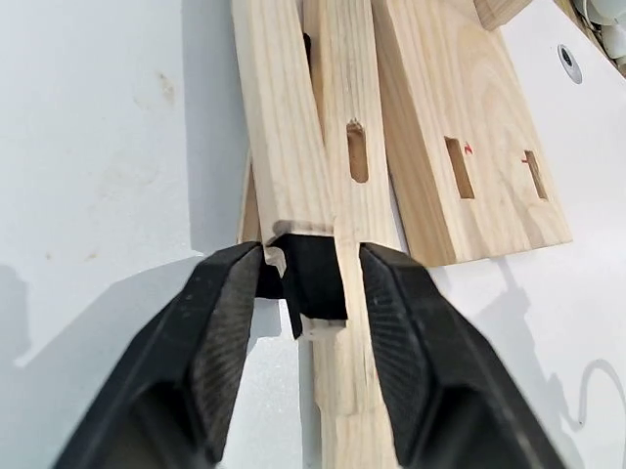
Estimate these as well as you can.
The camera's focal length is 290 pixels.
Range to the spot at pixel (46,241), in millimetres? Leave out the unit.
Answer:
93
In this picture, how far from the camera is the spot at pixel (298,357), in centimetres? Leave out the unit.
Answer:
12.3
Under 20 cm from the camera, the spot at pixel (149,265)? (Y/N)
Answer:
Y
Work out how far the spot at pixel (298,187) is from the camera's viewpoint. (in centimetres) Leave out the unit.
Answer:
10.3
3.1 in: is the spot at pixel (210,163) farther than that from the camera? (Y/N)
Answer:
Y
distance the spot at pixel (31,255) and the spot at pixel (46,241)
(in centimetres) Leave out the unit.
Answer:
0.6
